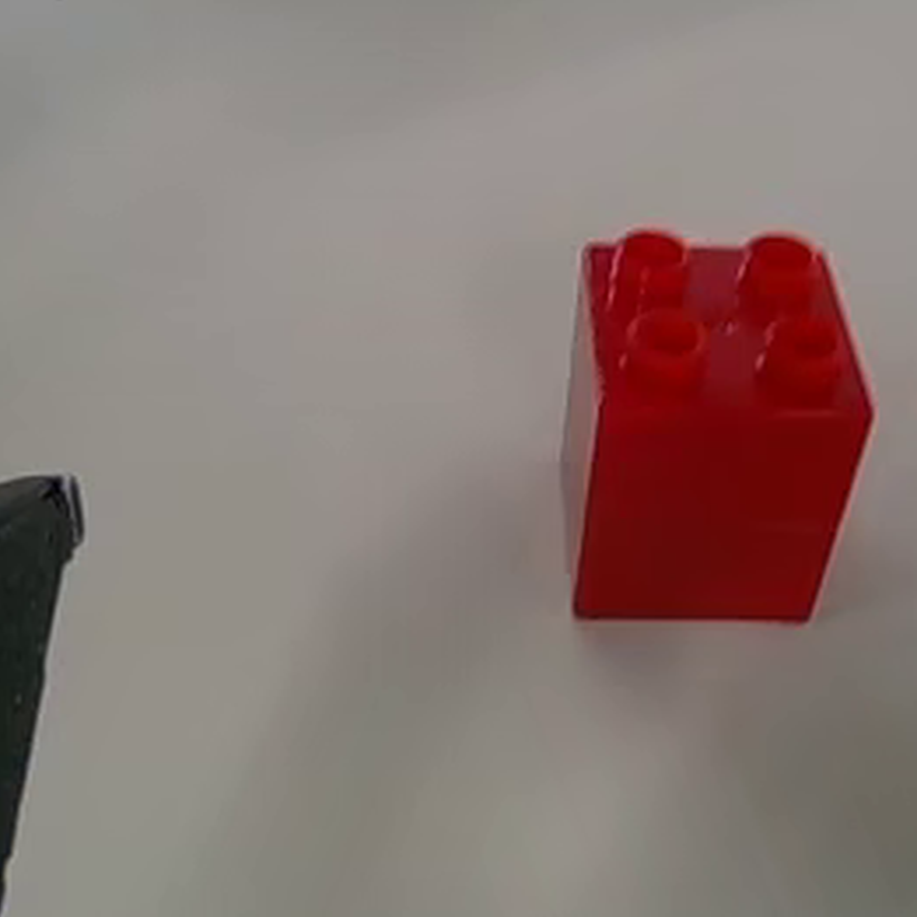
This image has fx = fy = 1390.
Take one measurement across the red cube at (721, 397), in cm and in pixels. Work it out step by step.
Actual size ≈ 4.7 cm
Edges: (713, 622), (727, 248)
Size in the image = √((727 - 713)² + (622 - 248)²) = 374 px
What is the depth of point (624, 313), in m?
0.161
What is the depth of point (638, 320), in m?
0.154
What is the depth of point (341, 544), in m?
0.186
